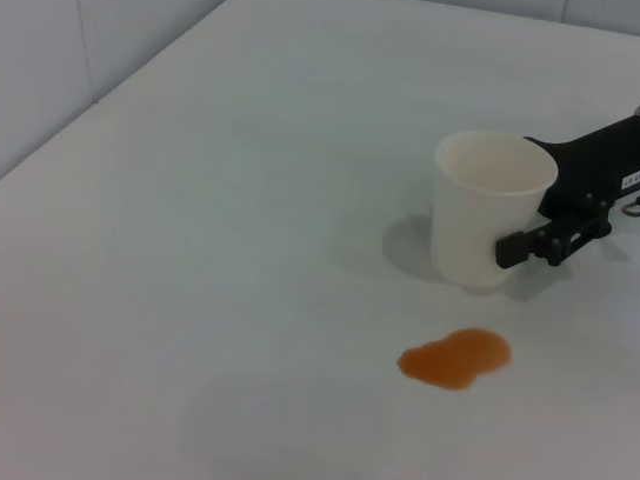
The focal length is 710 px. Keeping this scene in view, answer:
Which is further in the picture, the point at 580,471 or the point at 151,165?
the point at 151,165

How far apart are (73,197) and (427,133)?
0.30m

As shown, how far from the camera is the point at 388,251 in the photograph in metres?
0.50

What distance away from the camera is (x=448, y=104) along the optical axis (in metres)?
0.68

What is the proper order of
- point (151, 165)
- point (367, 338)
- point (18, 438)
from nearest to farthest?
1. point (18, 438)
2. point (367, 338)
3. point (151, 165)

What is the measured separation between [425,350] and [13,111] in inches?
13.58

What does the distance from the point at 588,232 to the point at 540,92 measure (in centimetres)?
30.1

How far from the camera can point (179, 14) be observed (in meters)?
0.75

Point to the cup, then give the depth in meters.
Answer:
[488, 208], 0.426 meters

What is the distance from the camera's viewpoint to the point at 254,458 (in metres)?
0.36

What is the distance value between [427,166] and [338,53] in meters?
0.22

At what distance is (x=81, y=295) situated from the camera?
1.438 ft

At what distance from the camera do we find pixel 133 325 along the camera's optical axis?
0.42 metres

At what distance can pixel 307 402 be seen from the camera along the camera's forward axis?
388 mm

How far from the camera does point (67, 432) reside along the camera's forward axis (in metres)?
0.36

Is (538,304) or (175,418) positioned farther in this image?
(538,304)

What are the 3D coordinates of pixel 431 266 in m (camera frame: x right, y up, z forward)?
(0.075, -0.018, 0.488)

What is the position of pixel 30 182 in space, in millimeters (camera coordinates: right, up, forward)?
(-214, 42, 526)
